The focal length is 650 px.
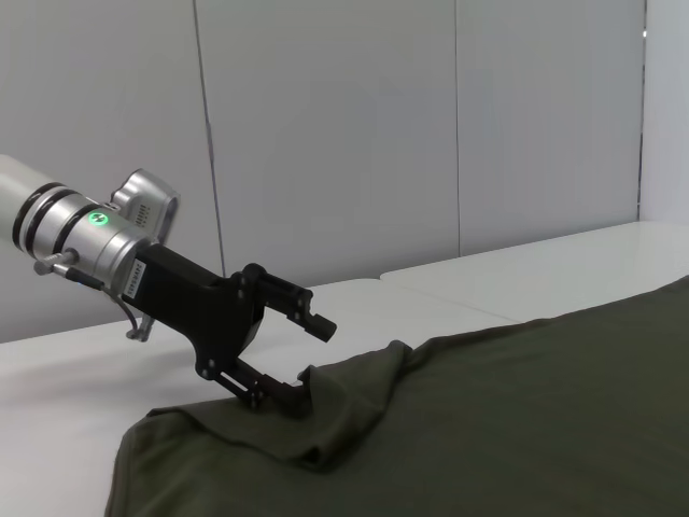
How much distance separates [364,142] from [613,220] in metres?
0.54

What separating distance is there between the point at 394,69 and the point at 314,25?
5.35 inches

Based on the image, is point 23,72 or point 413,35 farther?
point 413,35

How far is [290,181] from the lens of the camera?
0.91m

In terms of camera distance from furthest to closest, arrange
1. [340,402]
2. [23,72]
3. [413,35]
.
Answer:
[413,35]
[23,72]
[340,402]

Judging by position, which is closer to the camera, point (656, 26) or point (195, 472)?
point (195, 472)

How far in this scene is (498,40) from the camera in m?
1.02

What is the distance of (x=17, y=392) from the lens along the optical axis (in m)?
0.58

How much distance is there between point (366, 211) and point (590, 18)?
1.677 feet

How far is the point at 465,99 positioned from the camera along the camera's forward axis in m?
1.02

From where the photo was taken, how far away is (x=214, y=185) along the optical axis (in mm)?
860

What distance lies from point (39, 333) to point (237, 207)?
0.939ft

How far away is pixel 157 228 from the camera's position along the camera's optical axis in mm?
606

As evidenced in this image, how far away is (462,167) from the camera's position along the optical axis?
104.1cm

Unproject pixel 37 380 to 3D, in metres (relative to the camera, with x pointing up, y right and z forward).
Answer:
(-0.110, -0.286, 0.601)

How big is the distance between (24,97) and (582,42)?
0.85 m

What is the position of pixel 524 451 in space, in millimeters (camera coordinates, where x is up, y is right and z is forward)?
(-121, 110, 415)

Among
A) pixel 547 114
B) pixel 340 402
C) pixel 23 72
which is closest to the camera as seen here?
pixel 340 402

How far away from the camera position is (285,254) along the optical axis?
92.5 centimetres

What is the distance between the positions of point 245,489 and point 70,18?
23.97 inches

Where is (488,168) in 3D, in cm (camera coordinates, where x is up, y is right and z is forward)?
(14.9, 22.3, 106.5)

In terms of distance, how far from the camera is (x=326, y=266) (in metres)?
0.96

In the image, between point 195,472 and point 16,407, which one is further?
point 16,407
